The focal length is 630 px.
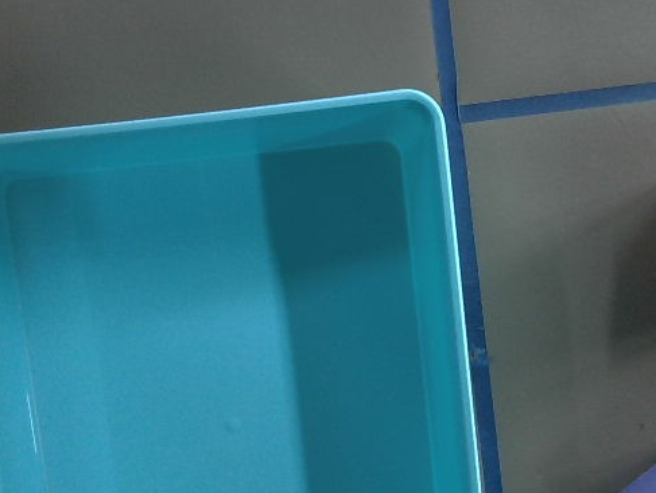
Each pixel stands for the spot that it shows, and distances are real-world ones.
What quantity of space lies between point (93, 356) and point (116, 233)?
71 millimetres

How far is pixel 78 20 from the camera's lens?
34.9 centimetres

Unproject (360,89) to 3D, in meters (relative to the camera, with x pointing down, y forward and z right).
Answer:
(-0.087, 0.345, 0.018)

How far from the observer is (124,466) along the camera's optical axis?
36.8 centimetres

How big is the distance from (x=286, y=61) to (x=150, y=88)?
7.7 centimetres

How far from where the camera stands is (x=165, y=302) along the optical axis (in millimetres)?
359

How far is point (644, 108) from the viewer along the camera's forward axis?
13.31 inches

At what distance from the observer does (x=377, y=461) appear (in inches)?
14.23

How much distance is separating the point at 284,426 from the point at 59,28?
254 mm

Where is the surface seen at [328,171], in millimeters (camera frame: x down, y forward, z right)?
(-42, 348, 0)

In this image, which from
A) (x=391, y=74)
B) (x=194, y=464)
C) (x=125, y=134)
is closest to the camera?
(x=125, y=134)

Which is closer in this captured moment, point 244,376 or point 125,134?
point 125,134

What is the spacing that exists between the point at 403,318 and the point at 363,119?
0.126 meters

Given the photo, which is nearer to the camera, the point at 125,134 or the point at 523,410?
the point at 125,134

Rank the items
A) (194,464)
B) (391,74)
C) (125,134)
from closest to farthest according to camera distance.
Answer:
(125,134) < (391,74) < (194,464)

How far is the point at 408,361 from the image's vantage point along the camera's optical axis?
0.356 metres

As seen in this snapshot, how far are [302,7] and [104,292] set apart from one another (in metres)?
0.193

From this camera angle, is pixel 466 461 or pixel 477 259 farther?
pixel 477 259

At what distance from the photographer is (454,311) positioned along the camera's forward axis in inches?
9.86

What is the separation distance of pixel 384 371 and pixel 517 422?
83 millimetres

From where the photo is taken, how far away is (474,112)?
1.127 feet

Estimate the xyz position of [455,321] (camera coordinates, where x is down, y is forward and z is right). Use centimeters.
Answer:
(3.0, 25.0, 5.1)

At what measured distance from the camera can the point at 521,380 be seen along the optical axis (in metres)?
0.355
